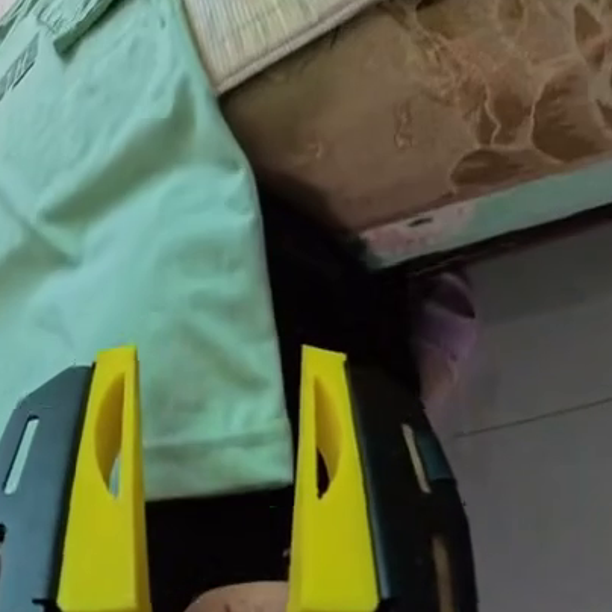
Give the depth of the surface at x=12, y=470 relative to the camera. 6.6 cm
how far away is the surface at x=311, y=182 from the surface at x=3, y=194 31.7 cm
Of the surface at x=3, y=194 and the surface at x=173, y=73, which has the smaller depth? the surface at x=173, y=73
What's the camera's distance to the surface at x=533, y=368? 62.9 cm
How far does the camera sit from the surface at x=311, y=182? 29.7 cm
